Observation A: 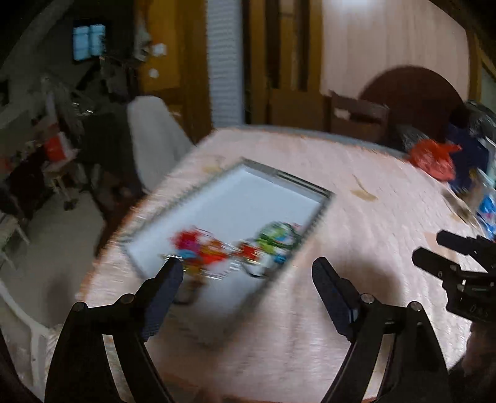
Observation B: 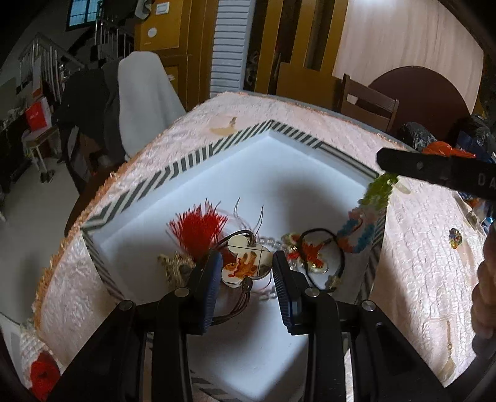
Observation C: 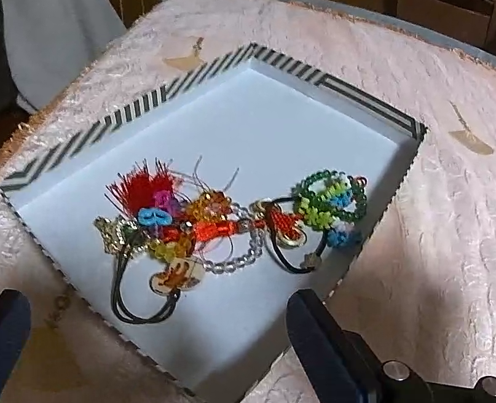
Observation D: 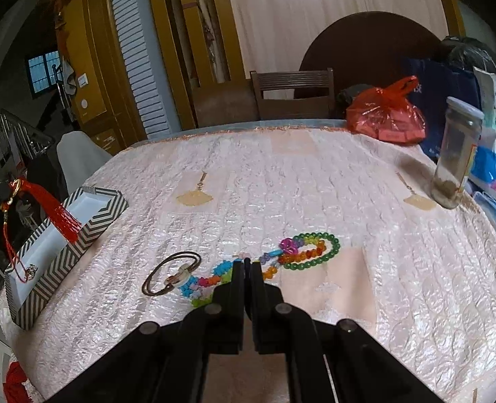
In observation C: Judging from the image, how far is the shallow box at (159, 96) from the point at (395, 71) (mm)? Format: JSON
{"value_mm": 367}
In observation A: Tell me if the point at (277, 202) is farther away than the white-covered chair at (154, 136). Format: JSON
{"value": false}
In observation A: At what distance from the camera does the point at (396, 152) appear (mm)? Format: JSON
{"value_mm": 632}
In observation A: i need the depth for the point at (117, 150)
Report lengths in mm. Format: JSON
{"value_mm": 756}
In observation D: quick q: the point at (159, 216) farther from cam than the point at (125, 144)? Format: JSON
{"value": false}
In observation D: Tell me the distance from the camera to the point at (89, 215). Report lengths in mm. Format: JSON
{"value_mm": 356}
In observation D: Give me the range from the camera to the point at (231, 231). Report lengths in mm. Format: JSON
{"value_mm": 268}
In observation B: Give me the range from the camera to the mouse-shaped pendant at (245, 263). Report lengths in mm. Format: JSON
{"value_mm": 118}
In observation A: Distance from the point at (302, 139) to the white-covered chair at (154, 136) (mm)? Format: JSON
{"value_mm": 666}
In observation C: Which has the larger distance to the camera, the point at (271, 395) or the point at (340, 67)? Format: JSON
{"value": "point at (340, 67)"}
